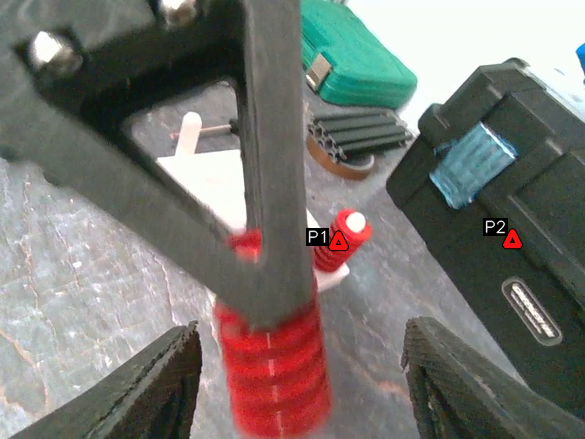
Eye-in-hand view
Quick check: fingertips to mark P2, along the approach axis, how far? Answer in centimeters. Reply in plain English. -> Measured along the approach axis, the fingertips are short of mark P2 by 21.0cm.
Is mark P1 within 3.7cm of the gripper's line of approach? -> no
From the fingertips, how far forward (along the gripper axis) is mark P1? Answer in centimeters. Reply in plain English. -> Along where the gripper points, the separation between its tips and mark P1 is 17.2cm.
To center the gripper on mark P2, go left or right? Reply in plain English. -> Aligning the TCP with mark P2 requires a shift to the right.
